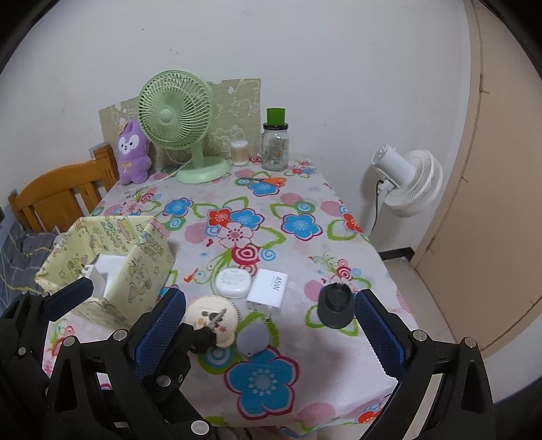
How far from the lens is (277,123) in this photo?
20.50 inches

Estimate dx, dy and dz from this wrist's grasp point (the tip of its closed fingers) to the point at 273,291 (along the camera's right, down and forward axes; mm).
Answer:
(4, 41, 134)

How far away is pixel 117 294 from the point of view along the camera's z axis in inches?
6.99

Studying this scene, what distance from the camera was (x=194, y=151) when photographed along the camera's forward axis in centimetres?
55.5

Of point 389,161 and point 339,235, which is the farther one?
point 389,161

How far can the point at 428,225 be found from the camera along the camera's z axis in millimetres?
1083

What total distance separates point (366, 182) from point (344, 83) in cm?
44.0

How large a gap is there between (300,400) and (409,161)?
2.686 ft

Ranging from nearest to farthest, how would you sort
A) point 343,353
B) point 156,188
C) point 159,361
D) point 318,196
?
point 159,361, point 343,353, point 318,196, point 156,188

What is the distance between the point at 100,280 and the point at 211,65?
651mm

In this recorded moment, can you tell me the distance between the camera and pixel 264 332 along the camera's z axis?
0.242m

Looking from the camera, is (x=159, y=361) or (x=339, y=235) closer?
(x=159, y=361)

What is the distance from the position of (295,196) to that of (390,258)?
1.130 metres

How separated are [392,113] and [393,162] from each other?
0.252 metres

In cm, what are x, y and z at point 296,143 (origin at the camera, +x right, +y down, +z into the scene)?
(9.9, -31.7, 69.9)

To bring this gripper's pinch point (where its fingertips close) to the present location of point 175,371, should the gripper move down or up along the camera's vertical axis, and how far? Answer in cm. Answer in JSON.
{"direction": "down", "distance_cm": 3.3}

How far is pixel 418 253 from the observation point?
45.37 inches

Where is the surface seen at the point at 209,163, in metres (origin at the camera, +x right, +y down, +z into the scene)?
(-0.186, -0.214, 0.610)

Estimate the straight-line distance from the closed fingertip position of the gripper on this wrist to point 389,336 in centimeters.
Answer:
7.9

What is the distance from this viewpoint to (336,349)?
0.725ft

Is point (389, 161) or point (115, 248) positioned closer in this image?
point (115, 248)

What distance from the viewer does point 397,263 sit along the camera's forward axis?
4.123ft

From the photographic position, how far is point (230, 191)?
1.684 ft

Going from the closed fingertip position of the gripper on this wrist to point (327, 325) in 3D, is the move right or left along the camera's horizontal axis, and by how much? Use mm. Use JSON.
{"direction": "right", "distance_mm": 75}

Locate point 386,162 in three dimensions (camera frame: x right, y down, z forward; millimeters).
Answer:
(400, -237, 602)

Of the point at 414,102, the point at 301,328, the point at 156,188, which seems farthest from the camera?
the point at 414,102

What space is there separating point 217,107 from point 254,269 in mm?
549
